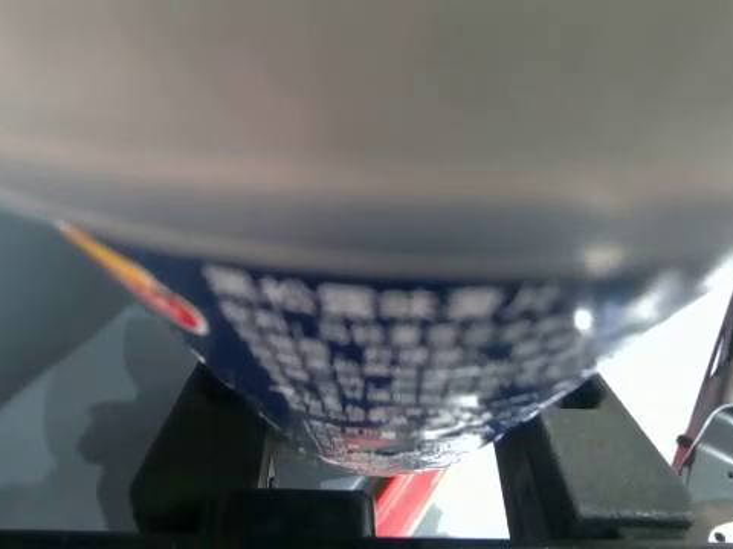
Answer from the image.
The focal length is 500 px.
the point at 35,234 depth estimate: 23.8 cm
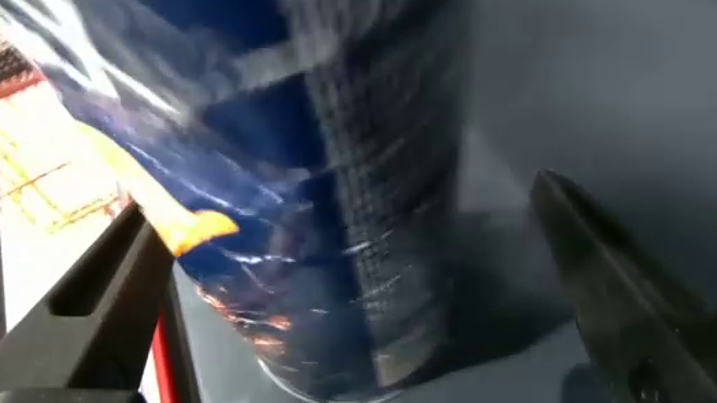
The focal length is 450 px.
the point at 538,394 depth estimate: 14.5 cm
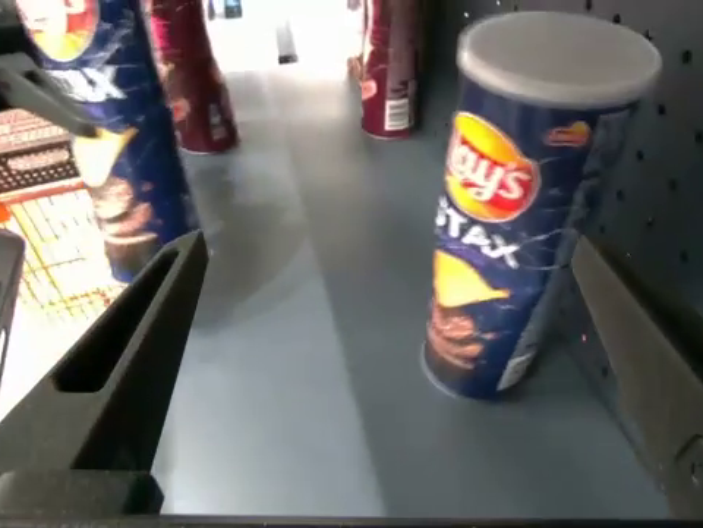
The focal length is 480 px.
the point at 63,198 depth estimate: 67.1 cm
